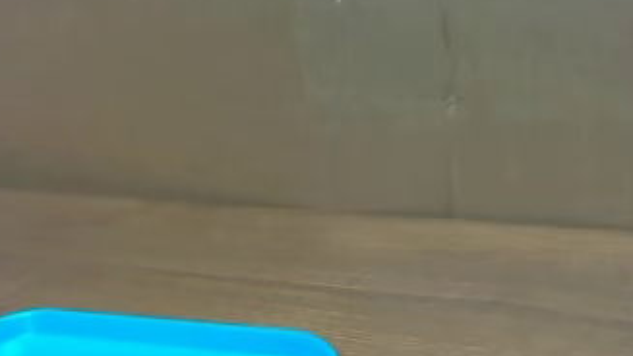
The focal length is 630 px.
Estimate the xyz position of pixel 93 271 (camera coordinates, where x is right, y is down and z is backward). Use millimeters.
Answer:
(-212, 91, -614)

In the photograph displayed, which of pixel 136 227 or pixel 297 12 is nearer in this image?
pixel 297 12

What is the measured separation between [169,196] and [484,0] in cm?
44.4

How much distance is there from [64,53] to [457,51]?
0.468 meters

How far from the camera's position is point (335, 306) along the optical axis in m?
0.498

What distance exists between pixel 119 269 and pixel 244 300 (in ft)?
0.513

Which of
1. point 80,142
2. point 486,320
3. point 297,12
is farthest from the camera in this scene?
point 80,142

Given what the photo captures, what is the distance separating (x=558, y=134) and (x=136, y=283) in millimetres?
411

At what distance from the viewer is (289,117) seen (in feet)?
2.233

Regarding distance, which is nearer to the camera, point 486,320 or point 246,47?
point 486,320

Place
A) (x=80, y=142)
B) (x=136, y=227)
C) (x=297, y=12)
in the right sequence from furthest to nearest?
(x=80, y=142), (x=136, y=227), (x=297, y=12)

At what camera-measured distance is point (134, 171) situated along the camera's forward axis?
0.804 m

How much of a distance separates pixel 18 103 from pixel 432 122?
0.546m

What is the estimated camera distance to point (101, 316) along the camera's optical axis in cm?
49.1

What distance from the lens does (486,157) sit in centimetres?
60.6

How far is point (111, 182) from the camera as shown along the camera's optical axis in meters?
0.828

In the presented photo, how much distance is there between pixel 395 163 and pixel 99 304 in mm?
312

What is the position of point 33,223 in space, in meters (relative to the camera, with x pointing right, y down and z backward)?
(-0.331, 0.055, -0.763)

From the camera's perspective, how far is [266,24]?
0.652m

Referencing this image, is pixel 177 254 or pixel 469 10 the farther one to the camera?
pixel 177 254

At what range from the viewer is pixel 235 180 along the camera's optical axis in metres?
0.744

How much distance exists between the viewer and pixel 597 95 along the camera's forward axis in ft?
1.781

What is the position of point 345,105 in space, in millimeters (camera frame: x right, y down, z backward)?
(31, -73, -648)
